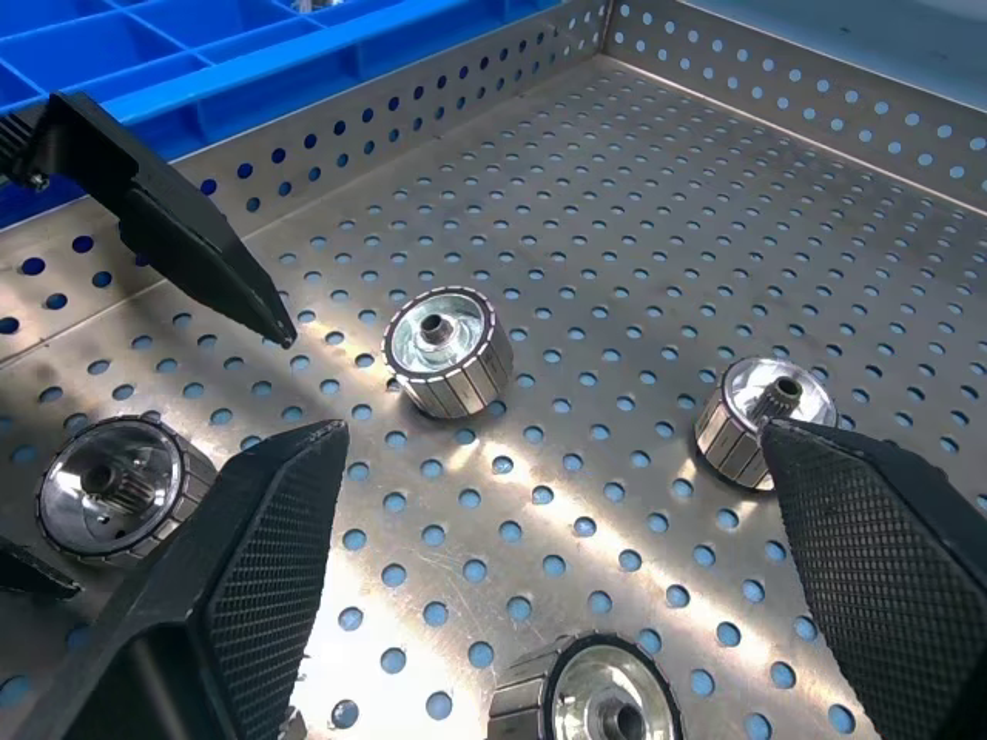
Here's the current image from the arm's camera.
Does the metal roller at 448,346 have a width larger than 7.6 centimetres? No.
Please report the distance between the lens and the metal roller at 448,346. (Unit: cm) Approximately 19.4 centimetres.
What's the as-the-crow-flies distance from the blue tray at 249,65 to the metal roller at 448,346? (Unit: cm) Approximately 15.3 centimetres.
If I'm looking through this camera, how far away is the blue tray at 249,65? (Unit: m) Approximately 0.246 metres.
